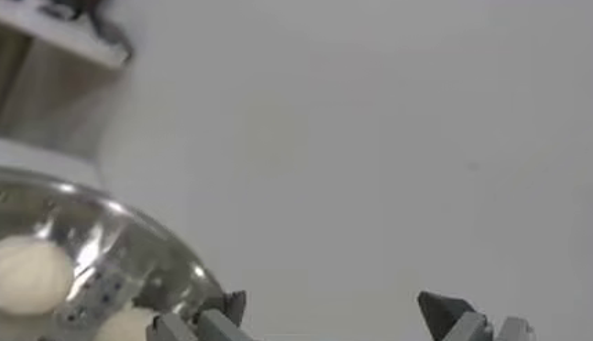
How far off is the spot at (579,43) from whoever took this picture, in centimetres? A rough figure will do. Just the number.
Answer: 37
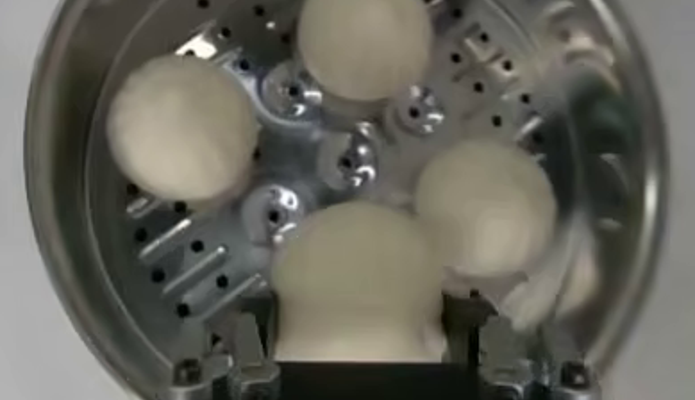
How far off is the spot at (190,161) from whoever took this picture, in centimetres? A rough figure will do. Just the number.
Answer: 28
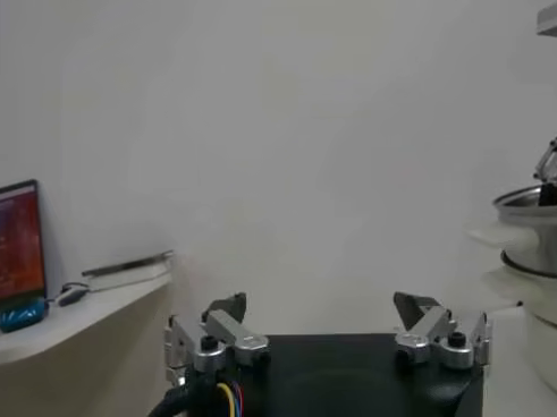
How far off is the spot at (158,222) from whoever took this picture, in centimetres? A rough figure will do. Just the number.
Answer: 73
